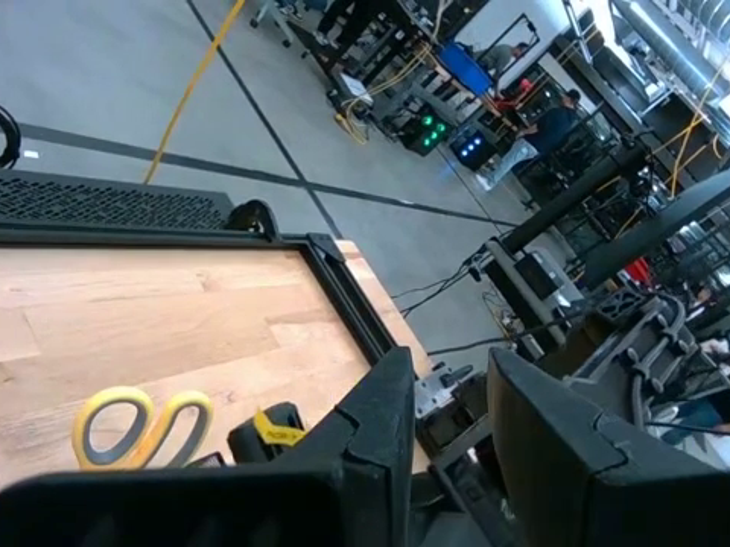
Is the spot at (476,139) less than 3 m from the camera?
No.
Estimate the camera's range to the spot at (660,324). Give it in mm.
It's about 378 mm away.
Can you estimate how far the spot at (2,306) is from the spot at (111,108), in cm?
They're about 207.1 cm apart.
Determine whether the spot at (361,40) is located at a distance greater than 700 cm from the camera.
No.
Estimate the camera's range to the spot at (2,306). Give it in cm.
Close to 43.7 cm.
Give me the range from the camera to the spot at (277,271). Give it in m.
About 0.738 m.
